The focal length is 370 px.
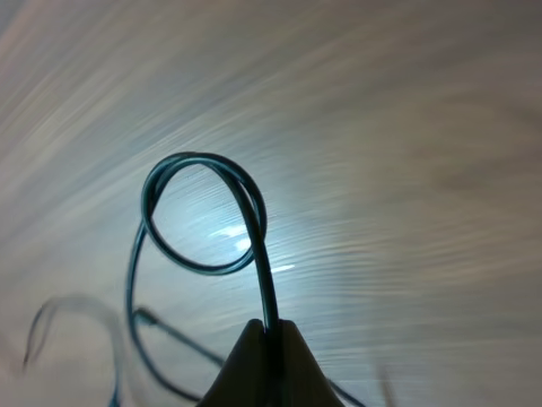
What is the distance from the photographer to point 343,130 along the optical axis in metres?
0.206

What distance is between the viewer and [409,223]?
7.42 inches

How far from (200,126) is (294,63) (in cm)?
8.3

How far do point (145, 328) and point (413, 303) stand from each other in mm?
221

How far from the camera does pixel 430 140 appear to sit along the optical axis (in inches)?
7.14

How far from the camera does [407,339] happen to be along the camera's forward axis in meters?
0.191

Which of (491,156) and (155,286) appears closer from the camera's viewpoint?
(491,156)

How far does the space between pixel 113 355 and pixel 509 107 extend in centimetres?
35.4

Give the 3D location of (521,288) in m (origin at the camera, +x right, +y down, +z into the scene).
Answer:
(0.113, 0.038, 0.163)

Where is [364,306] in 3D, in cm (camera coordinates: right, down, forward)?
(5.2, 5.7, 20.3)

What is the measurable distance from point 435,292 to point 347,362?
67mm

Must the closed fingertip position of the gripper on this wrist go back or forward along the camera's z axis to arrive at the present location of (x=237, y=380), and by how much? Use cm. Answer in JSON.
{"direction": "back", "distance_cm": 3.3}

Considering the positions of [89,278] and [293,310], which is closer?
[293,310]

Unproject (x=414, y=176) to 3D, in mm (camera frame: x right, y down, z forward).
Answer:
(73, -14, 186)

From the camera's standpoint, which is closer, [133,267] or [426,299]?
[426,299]

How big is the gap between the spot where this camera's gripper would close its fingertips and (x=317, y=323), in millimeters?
133

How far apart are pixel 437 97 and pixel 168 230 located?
0.682ft

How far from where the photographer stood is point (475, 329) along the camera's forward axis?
0.173m

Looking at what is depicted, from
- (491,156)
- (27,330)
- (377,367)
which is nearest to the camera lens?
(491,156)

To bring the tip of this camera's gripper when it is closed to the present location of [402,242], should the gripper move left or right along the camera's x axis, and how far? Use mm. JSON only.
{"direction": "right", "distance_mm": 68}

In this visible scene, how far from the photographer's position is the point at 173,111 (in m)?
0.280

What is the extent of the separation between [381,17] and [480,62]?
5.6cm

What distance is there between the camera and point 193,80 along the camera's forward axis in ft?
0.875

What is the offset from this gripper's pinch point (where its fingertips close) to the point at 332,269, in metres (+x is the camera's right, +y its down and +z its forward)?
(0.035, 0.004, 0.118)

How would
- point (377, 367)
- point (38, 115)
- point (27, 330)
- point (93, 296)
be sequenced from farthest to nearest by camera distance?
point (27, 330) > point (38, 115) > point (93, 296) > point (377, 367)

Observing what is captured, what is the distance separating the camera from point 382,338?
0.198 metres

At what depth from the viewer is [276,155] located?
9.09 inches
